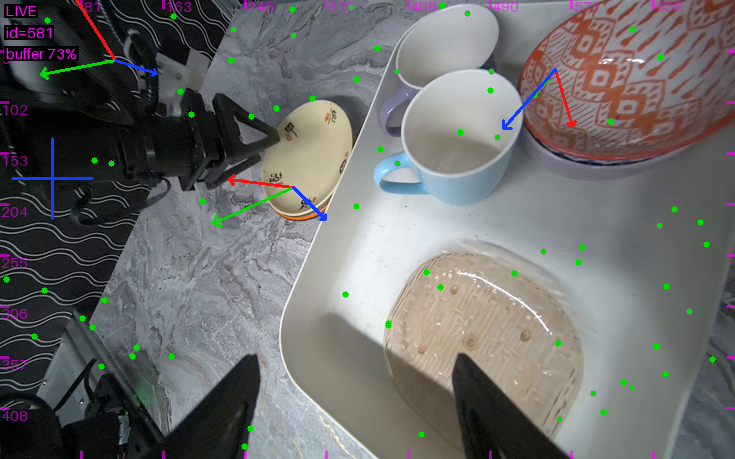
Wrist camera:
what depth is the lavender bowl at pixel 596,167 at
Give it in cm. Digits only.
18.0
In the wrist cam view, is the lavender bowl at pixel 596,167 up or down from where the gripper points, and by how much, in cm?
up by 3.9
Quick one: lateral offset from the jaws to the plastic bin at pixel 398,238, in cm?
right by 5.3
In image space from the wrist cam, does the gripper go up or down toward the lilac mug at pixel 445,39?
up
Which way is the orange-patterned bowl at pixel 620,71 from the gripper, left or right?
right
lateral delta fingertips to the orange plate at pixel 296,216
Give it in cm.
left by 7.1
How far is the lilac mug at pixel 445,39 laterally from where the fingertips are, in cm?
right by 9.2
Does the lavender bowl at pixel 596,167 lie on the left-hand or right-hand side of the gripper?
right
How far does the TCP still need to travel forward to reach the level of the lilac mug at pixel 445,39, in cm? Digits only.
23.6
